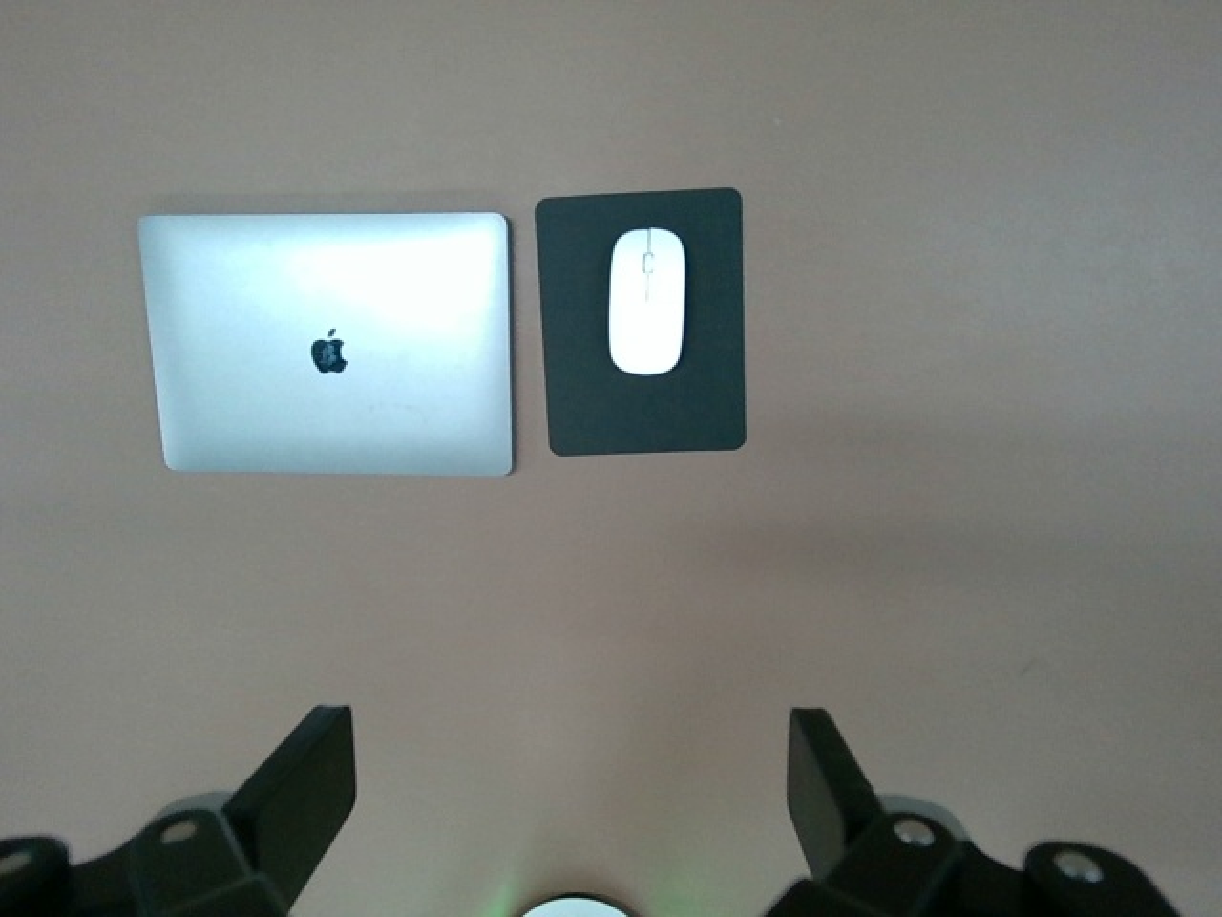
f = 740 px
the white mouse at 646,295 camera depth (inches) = 23.0
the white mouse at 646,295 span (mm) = 115
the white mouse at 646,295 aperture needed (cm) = 5.9
